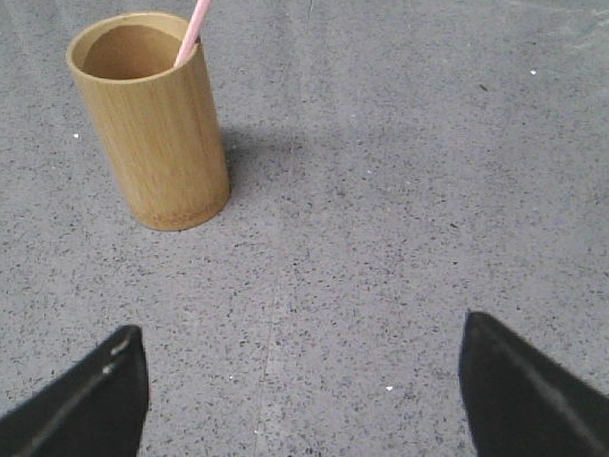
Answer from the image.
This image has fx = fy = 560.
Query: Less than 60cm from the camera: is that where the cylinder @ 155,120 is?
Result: Yes
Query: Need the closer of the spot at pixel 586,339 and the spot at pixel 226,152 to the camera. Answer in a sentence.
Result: When the spot at pixel 586,339 and the spot at pixel 226,152 are compared by distance to the camera, the closer is the spot at pixel 586,339.
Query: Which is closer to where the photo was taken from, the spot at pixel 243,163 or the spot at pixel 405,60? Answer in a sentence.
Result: The spot at pixel 243,163 and the spot at pixel 405,60 differ in depth, and the closer of them is the spot at pixel 243,163.
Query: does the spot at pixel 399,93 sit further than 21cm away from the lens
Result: Yes
